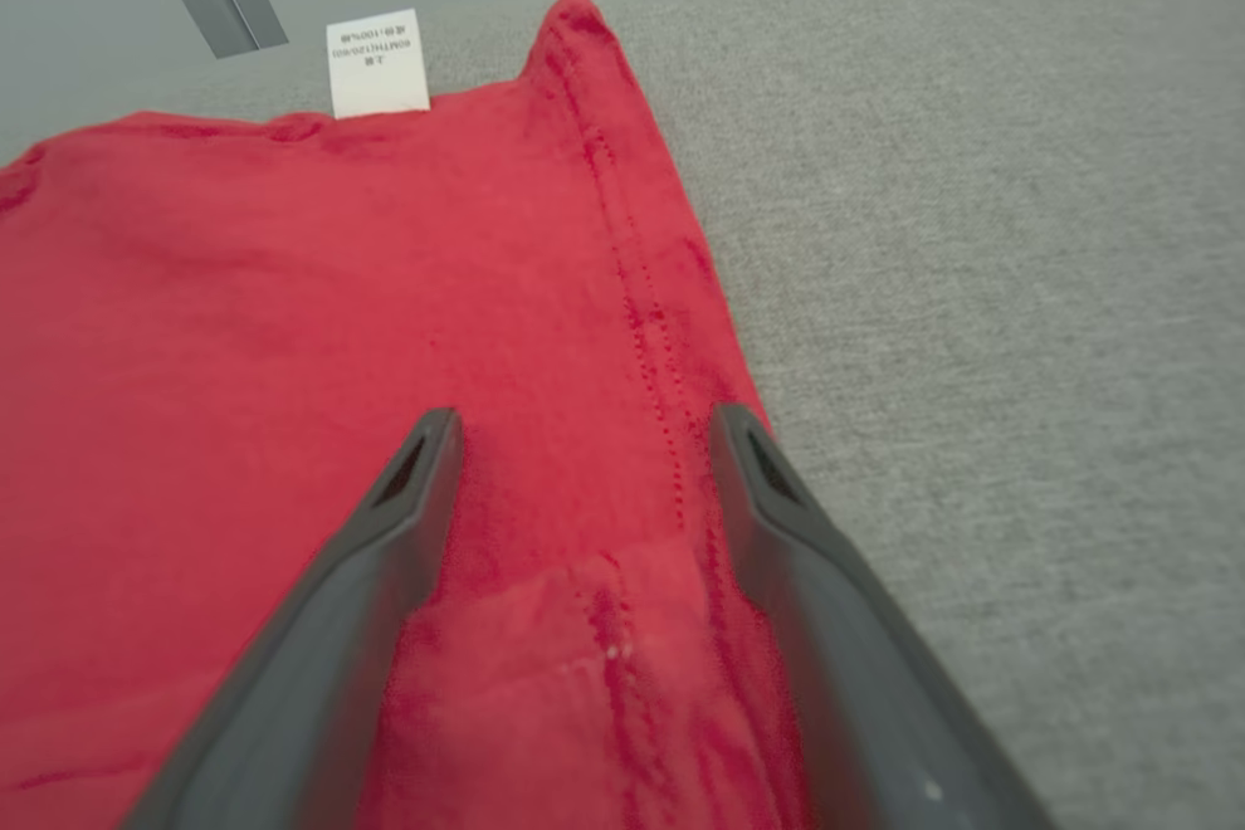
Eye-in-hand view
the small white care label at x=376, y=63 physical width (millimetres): 26
